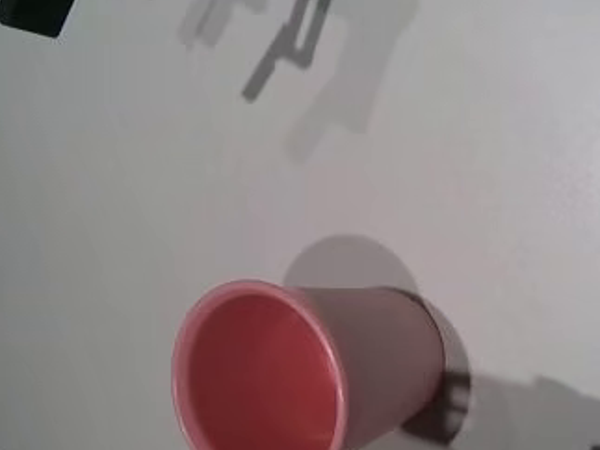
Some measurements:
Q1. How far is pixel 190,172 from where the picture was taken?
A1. Somewhere near 0.350 m.

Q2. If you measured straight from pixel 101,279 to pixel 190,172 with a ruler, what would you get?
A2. 0.086 m or so.

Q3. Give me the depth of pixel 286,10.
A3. Close to 0.318 m.

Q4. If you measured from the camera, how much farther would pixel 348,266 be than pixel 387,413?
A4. My estimate is 0.068 m.

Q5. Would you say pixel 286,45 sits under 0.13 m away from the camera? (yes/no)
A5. no

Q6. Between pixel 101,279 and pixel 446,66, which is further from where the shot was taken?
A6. Pixel 101,279, by depth.

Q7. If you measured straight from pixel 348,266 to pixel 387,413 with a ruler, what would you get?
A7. Straight line: 0.081 m.

